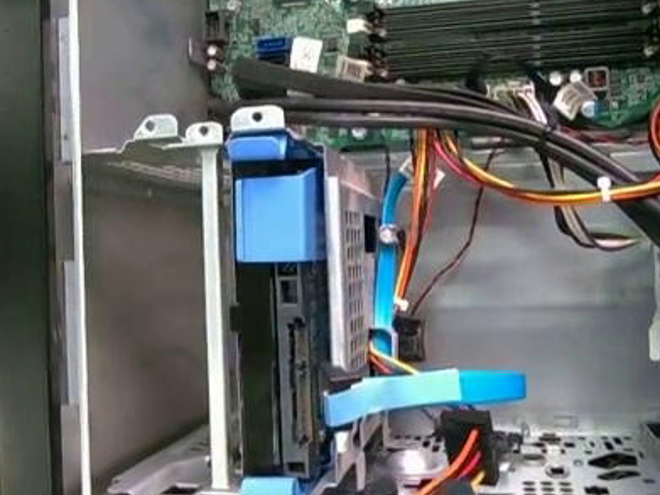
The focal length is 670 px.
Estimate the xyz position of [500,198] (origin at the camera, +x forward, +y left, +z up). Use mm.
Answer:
(346, -90, 26)

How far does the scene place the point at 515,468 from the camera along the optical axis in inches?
11.17

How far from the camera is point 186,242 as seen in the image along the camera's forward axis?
34.4cm

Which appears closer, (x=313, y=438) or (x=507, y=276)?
(x=313, y=438)

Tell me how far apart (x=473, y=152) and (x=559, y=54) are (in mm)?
64

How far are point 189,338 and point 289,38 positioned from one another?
0.165 meters

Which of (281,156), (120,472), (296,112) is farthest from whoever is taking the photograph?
(296,112)

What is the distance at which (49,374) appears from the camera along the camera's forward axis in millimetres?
209

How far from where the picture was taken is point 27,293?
0.210 metres

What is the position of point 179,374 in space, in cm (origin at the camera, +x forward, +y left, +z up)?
(32.1, 7.1, -6.0)

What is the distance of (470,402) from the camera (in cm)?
17.1

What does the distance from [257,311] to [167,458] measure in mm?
82

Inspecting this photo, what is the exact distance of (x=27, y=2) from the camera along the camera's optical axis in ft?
0.694

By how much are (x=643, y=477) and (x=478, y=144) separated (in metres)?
0.175

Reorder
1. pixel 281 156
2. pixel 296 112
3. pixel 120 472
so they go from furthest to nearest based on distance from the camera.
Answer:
1. pixel 296 112
2. pixel 120 472
3. pixel 281 156

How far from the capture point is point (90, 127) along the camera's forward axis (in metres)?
0.265

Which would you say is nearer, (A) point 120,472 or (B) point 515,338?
(A) point 120,472

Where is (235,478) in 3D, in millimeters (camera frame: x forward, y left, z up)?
(220, 31, -75)

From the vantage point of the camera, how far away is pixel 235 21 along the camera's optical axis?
0.364 m

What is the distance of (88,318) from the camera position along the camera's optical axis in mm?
253

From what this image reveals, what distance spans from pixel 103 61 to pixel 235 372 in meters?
0.144

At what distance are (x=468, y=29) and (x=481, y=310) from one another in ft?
0.470

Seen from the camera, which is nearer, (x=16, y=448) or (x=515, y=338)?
(x=16, y=448)
